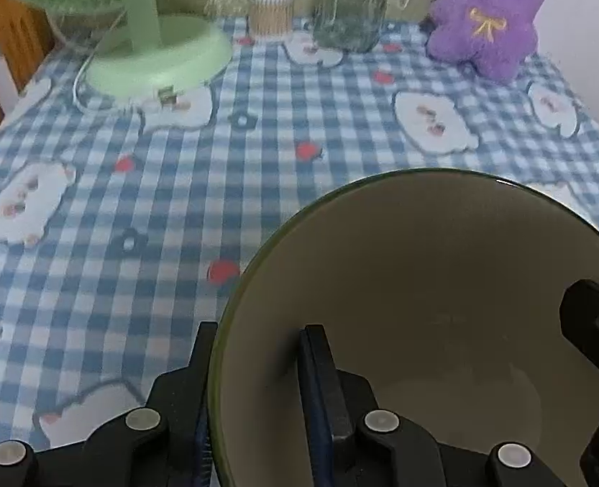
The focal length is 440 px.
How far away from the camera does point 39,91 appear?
42.0 centimetres

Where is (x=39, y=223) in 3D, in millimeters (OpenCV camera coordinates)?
(-209, -14, 314)

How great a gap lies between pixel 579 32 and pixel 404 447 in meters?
0.732

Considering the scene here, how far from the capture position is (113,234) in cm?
31.4

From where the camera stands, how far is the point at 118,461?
63 millimetres

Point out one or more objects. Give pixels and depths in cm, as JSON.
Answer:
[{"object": "green bowl", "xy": [433, 293], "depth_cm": 13.9}]

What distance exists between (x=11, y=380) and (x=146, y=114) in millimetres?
275

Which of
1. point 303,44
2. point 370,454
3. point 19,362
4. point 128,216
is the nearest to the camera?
point 370,454

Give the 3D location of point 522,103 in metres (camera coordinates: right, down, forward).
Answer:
(0.264, -0.158, 0.451)

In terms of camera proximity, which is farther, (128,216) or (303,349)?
(128,216)

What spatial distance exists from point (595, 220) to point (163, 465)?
42.5 centimetres

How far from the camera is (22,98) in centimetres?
41.3

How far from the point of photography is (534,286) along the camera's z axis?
12.8 centimetres

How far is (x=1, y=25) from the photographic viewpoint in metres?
0.444

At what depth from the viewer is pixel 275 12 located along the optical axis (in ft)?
1.490

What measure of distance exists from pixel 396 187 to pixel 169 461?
93 millimetres

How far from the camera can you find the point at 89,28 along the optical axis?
0.510 metres

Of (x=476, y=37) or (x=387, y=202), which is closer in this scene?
(x=387, y=202)
